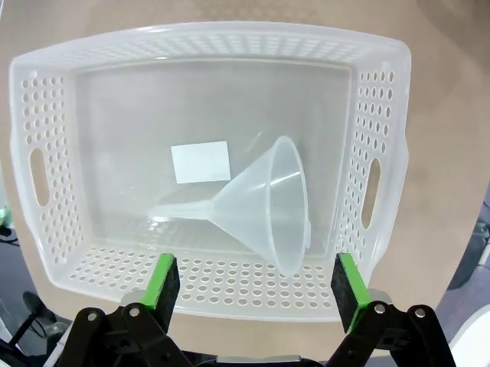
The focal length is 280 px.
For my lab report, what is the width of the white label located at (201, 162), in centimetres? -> 3.5 centimetres
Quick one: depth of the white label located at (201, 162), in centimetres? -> 24.6 centimetres
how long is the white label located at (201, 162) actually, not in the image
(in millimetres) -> 50 millimetres
